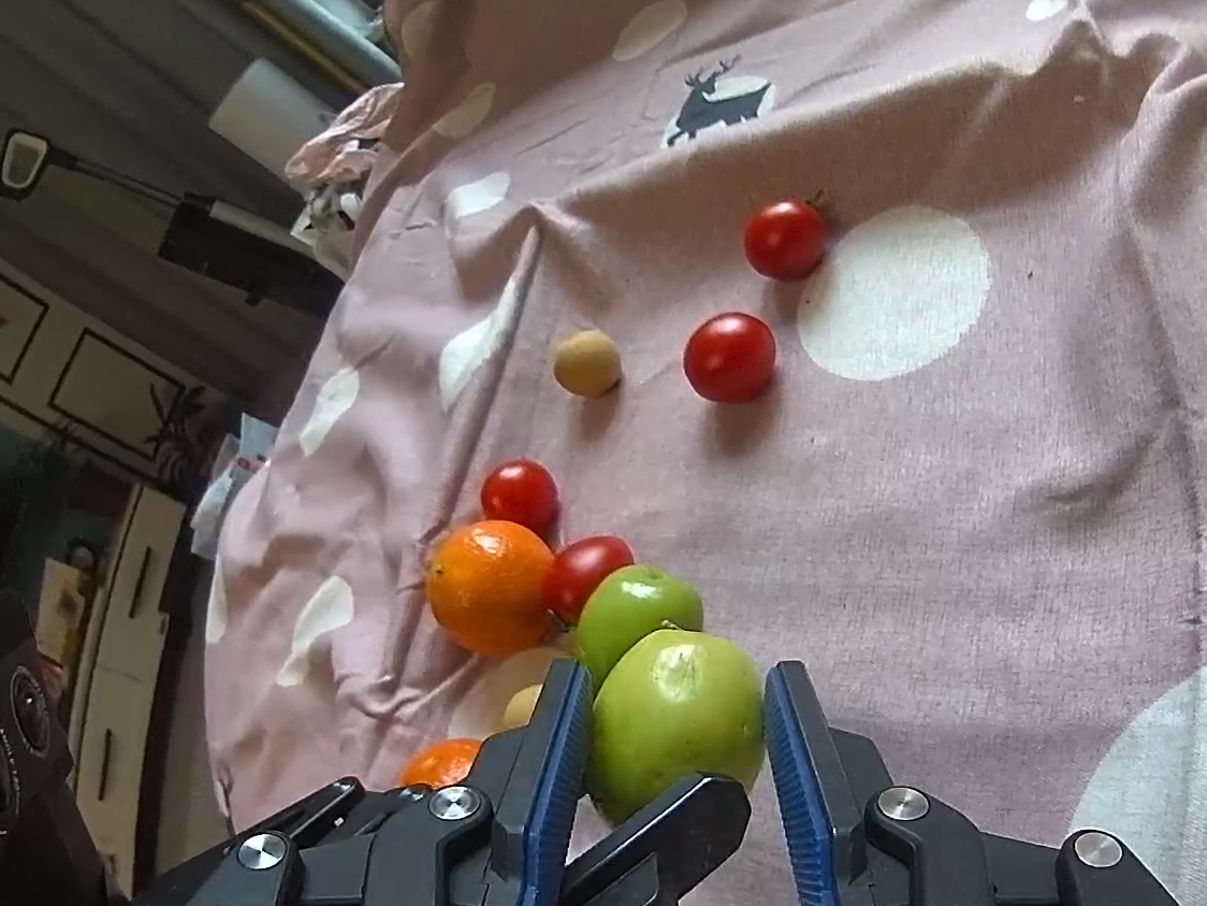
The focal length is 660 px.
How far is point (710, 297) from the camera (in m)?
0.247
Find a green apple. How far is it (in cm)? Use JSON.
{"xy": [682, 702], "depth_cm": 11.2}
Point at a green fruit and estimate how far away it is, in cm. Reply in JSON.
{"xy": [640, 600], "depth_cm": 17.0}
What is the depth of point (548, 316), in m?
0.277
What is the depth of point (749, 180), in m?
0.231
